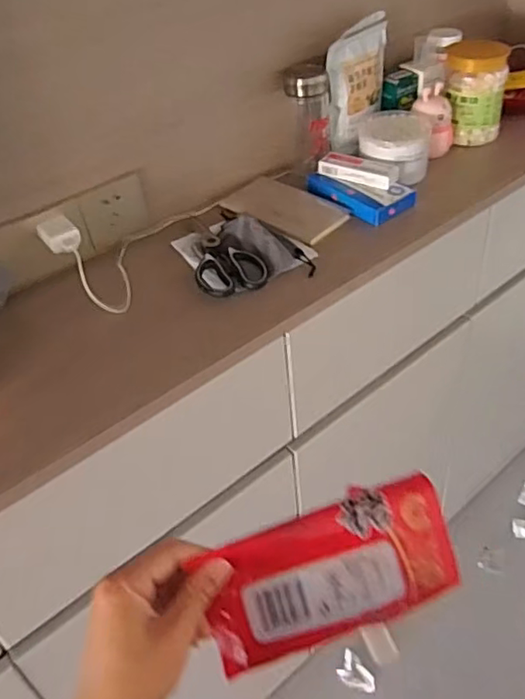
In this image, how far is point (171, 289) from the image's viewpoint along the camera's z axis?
73.3 centimetres

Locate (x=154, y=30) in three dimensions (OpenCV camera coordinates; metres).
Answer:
(-0.138, -0.407, 0.716)

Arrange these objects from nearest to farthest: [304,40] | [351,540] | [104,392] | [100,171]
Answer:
[351,540] < [104,392] < [100,171] < [304,40]

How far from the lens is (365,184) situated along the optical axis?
0.815 metres

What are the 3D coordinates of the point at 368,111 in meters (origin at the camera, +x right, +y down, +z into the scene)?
(0.164, -0.367, 0.882)

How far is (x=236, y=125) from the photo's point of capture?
0.834 m

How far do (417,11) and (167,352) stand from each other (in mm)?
710

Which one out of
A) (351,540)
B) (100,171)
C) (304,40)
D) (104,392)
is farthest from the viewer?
(304,40)

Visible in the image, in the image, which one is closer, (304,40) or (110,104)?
(110,104)

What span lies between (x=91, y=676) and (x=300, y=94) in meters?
0.711

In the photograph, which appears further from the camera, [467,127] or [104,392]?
[467,127]

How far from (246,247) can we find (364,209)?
0.571ft

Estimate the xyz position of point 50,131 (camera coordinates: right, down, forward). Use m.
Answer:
(-0.261, -0.270, 0.711)

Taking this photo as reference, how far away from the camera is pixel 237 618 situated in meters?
0.416

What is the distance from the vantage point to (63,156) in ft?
2.404

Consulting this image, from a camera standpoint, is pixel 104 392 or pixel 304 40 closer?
pixel 104 392

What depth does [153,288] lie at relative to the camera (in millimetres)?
735

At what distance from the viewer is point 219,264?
0.739 meters

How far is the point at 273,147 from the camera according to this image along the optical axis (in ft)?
2.897

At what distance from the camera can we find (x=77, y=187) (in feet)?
2.487

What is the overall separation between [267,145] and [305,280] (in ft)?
0.888

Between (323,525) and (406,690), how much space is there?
1081mm

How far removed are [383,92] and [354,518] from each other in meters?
0.736
